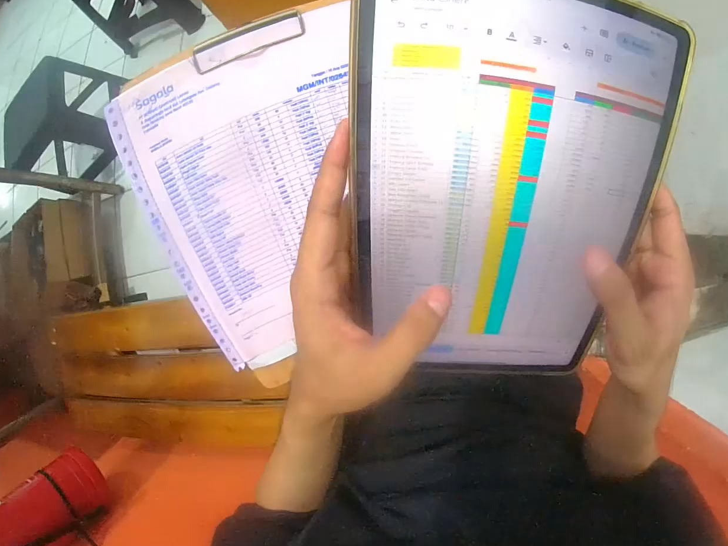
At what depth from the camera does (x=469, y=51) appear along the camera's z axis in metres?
0.133

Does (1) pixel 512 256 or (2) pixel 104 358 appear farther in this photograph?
(2) pixel 104 358

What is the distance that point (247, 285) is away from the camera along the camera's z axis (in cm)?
32.9

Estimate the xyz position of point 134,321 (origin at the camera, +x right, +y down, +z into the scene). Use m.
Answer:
(-0.474, 0.090, 0.631)

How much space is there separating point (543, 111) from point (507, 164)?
0.033m

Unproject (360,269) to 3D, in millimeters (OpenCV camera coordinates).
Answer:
(-2, -2, 211)

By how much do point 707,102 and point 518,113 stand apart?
0.573 metres

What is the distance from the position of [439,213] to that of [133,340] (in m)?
0.720

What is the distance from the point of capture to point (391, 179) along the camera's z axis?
177 millimetres

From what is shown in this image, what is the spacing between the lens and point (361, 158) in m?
0.171

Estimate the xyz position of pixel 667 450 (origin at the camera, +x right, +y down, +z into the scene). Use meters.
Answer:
(0.508, 0.309, 0.405)

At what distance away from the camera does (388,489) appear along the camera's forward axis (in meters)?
0.286

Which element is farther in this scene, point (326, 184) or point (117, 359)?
point (117, 359)

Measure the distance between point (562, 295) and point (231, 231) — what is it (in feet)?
0.877

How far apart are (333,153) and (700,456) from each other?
677 millimetres

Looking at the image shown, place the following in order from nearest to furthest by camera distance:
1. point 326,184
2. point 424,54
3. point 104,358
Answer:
point 424,54, point 326,184, point 104,358

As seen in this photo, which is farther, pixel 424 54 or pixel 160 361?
pixel 160 361

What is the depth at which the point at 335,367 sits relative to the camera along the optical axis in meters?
0.191

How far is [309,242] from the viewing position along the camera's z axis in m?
0.182

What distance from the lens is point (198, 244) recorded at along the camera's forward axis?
11.93 inches

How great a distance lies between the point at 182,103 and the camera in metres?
0.250

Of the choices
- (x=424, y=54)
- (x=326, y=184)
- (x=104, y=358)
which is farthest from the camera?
(x=104, y=358)

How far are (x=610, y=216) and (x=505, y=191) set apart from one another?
2.54 inches
